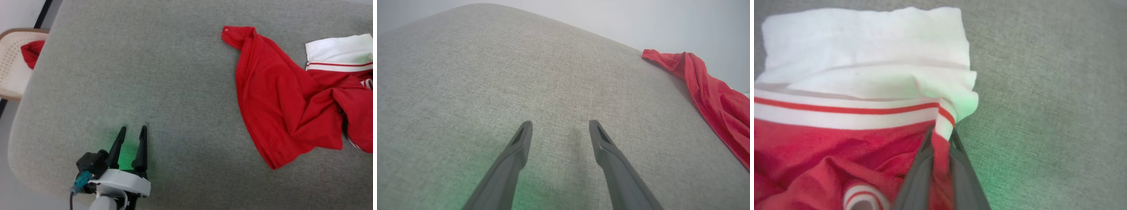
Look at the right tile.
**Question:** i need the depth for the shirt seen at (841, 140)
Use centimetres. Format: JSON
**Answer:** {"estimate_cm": 10.1}

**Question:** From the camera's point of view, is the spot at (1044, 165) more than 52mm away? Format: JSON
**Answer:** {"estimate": true}

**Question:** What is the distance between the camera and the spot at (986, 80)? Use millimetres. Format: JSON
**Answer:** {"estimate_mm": 119}

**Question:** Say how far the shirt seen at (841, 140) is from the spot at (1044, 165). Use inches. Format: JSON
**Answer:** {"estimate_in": 6.4}

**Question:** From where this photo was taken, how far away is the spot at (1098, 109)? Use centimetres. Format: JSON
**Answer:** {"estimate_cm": 12.9}

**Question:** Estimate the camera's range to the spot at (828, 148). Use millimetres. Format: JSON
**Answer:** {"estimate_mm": 100}

